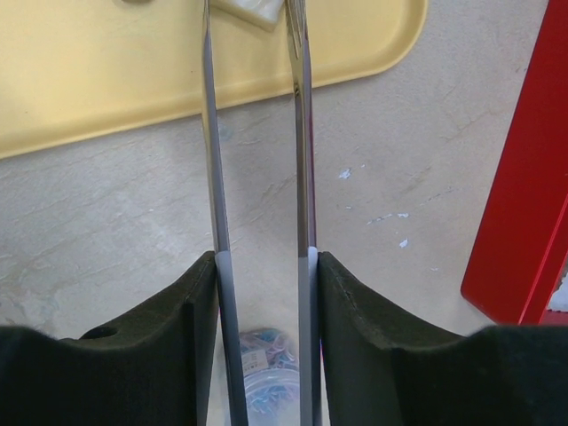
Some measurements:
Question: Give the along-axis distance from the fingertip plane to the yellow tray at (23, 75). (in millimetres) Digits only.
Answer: 89

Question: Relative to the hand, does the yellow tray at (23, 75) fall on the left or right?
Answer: left

